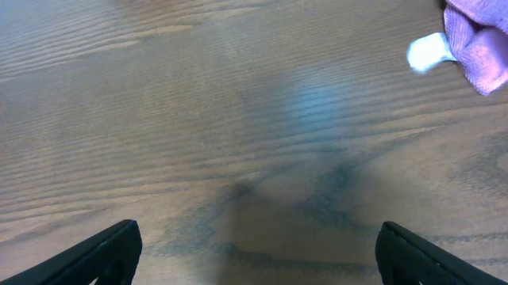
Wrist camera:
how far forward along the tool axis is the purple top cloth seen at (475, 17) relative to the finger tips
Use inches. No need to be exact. 6 inches in the pointing direction.
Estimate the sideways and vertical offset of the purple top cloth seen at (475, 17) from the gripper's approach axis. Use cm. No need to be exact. Shift 18 centimeters to the right and 7 centimeters up.
